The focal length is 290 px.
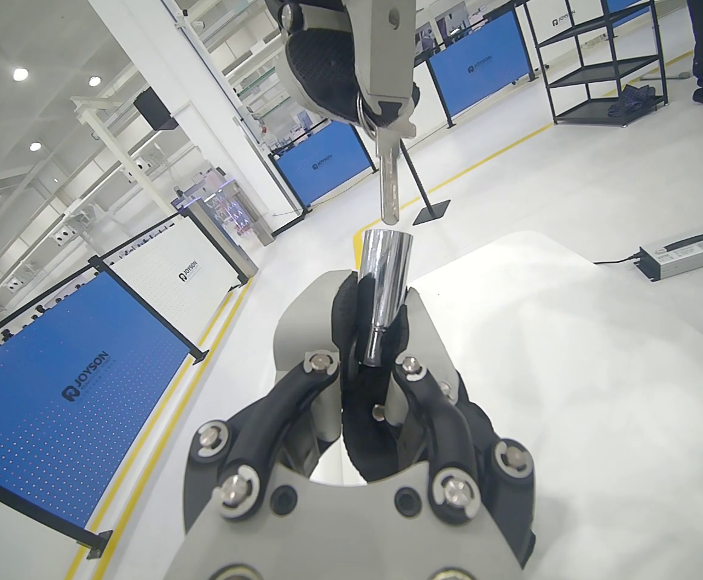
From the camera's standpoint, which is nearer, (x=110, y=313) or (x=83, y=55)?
(x=110, y=313)

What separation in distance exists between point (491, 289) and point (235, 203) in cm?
503.4

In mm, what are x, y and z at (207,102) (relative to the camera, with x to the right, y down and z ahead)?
(-2124, -2766, 4173)

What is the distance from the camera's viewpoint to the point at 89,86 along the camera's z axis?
4410 millimetres

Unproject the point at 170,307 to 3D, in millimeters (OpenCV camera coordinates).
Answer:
(-1723, 163, 2695)

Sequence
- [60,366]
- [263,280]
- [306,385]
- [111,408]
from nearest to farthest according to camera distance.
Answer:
[306,385]
[60,366]
[111,408]
[263,280]

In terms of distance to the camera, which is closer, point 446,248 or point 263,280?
point 446,248

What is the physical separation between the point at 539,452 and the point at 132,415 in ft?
8.188

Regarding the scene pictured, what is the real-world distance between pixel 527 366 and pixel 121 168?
6719 mm

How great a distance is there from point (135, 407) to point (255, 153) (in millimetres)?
4044

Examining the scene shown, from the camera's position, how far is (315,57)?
110 millimetres

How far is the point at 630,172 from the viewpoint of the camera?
1.549 meters

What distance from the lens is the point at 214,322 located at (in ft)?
10.924

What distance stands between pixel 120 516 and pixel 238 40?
661.9 centimetres

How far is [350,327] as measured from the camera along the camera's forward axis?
0.339 ft

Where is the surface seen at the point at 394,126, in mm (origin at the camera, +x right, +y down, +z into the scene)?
(18, -68, 121)

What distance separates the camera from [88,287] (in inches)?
79.95

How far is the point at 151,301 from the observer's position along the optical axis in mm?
2514

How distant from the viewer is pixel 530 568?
215mm

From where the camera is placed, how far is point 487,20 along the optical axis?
410.4 centimetres

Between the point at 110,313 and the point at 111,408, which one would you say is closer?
the point at 111,408

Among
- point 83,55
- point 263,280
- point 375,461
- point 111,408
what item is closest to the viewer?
point 375,461

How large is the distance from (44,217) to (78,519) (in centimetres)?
634.3
